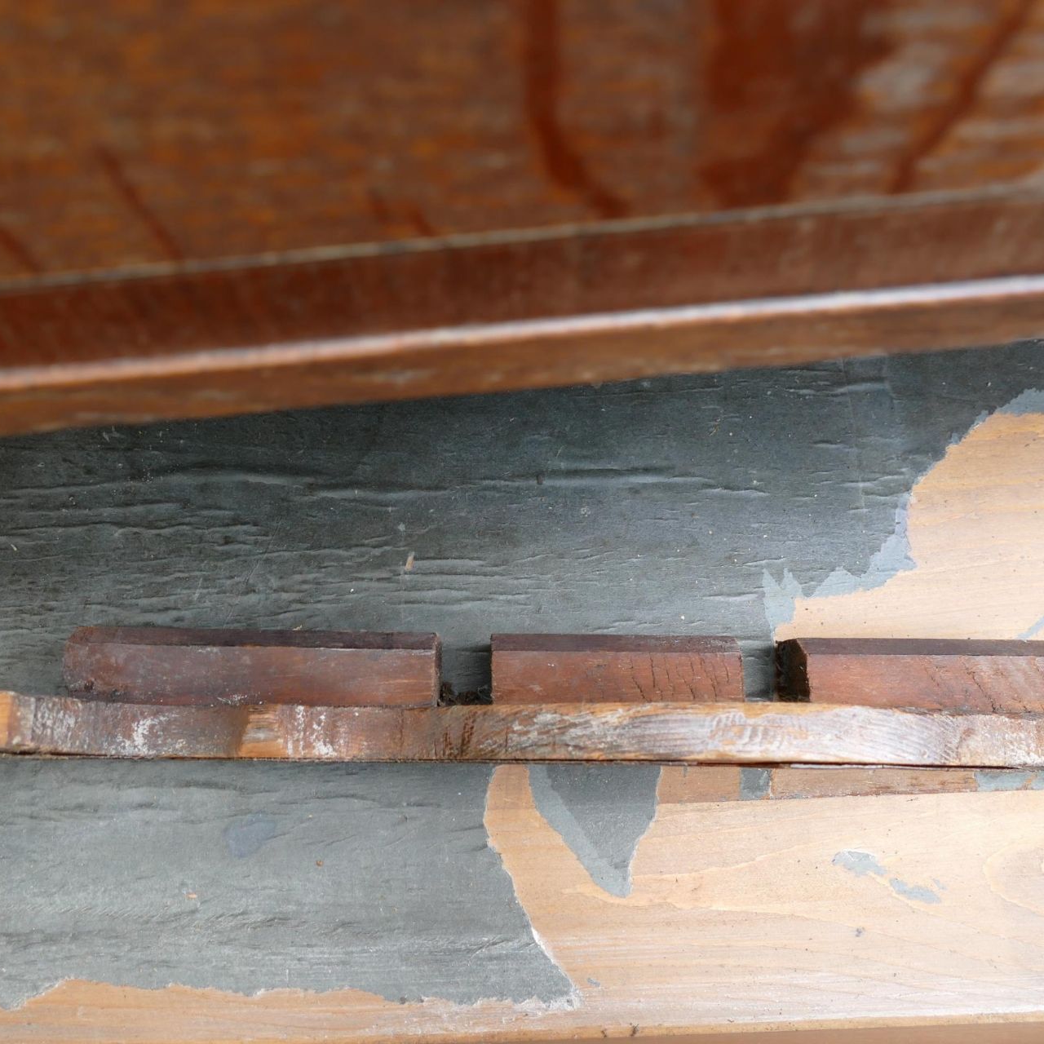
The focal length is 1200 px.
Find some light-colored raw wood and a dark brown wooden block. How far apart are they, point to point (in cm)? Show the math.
Light-colored raw wood: pixel (533, 733), depth: about 29.4 cm
Dark brown wooden block: pixel (251, 665), depth: about 34.0 cm
Gap across the image: about 8.0 cm
Depth gap = 34.0 - 29.4 = 4.6 cm
Distance = sqrt(gap across the image^2 + depth gap^2) = sqrt(8.0^2 + 4.6^2) = 9.2 cm
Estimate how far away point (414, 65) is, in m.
0.17
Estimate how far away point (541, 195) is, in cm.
19.0
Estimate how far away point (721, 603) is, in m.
0.38
